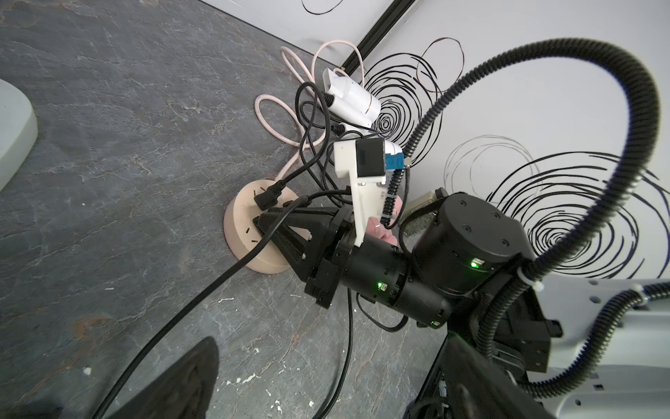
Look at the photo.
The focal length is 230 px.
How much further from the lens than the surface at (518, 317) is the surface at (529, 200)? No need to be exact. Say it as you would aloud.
Thirty-three centimetres.
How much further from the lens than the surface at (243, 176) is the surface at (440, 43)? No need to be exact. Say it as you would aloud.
Twenty-eight centimetres.
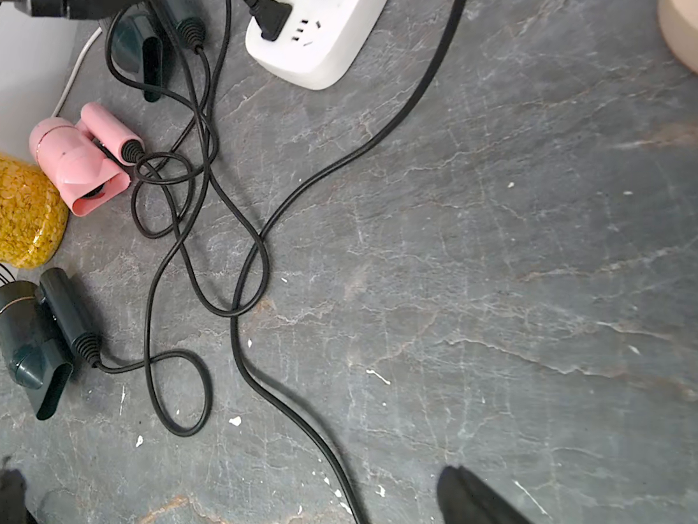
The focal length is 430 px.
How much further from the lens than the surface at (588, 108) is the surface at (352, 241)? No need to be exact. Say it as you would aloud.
Four centimetres.
